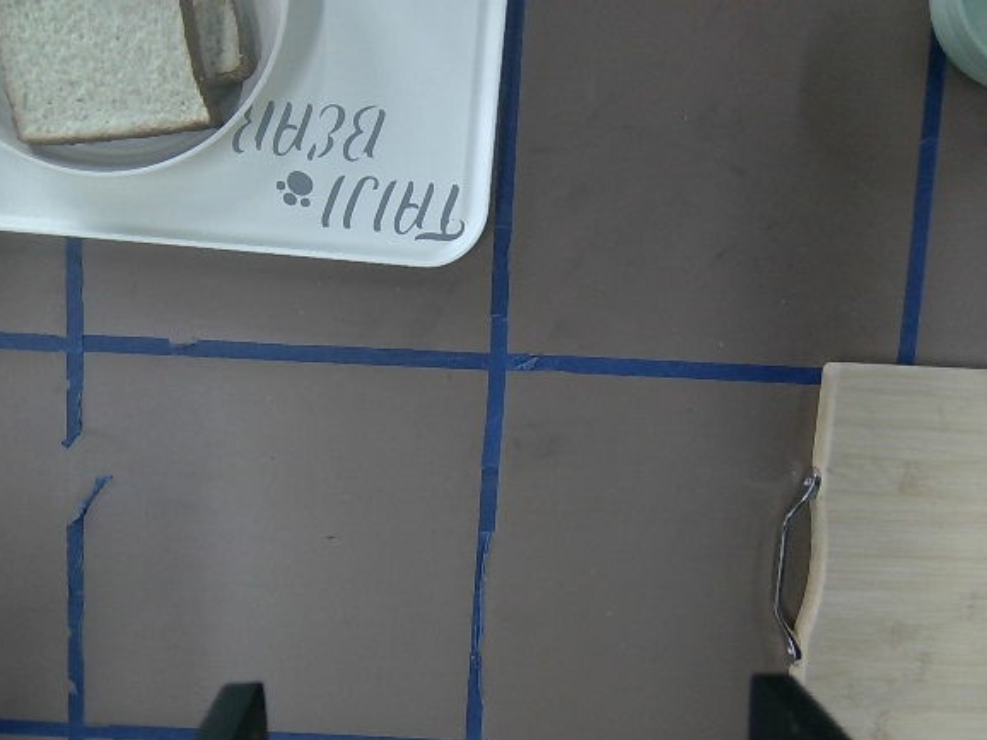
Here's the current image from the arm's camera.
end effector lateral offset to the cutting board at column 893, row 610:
10 inches to the right
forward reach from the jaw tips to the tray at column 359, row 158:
12 inches
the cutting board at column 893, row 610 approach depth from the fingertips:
12 inches
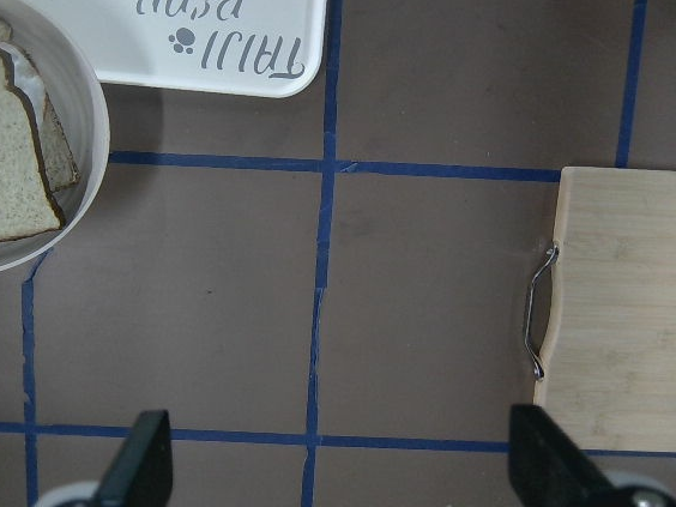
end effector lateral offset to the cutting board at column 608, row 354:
10 inches to the right
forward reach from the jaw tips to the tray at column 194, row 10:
11 inches
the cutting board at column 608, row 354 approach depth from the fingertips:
11 inches
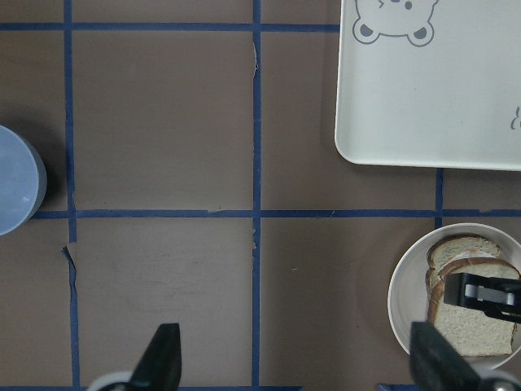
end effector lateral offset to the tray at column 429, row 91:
8 inches to the right
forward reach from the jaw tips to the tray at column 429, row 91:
14 inches
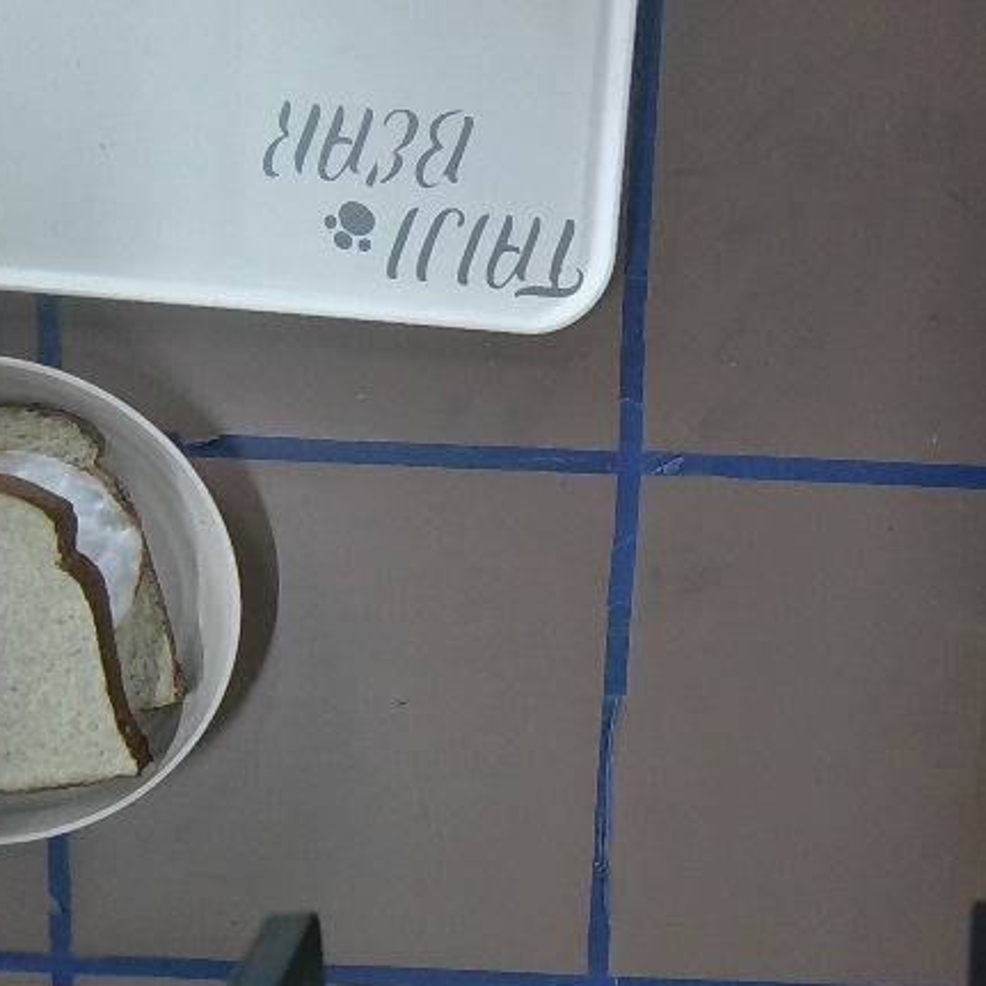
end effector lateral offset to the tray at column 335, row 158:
4 inches to the left
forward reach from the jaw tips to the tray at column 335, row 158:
11 inches
